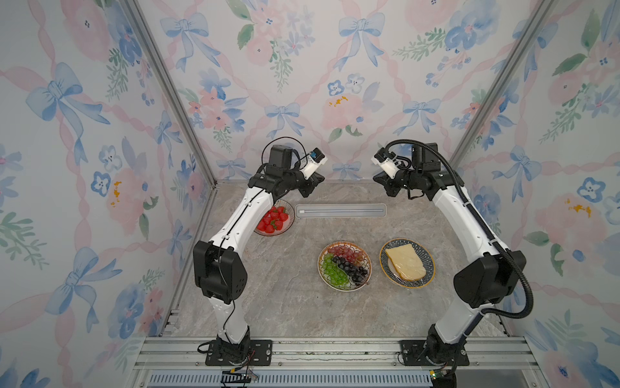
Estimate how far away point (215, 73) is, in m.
0.87
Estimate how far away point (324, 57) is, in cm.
84.2
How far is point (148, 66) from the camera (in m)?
0.80
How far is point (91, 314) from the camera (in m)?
0.58
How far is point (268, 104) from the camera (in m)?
0.96
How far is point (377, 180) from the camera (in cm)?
82.1
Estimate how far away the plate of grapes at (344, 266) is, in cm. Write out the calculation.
True size ≈ 21.0 cm
Edge pixels: (316, 266), (372, 266)
Size in the image = 372 - 316 = 56 px
Focal length ≈ 240 px
Distance = focal length * true size / size in the image = 240 * 21.0 / 56 = 90.0 cm
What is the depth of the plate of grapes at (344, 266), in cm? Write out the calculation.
True size ≈ 19.7 cm
Edge pixels: (344, 241), (344, 292)
Size in the image = 292 - 241 = 51 px
Distance = focal length * true size / size in the image = 240 * 19.7 / 51 = 92.7 cm
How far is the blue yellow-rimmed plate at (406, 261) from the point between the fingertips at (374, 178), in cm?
34.8
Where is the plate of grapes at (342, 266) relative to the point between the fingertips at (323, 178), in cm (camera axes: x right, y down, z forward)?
7.5, 31.7, 7.1
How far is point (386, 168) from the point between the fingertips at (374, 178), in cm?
11.0
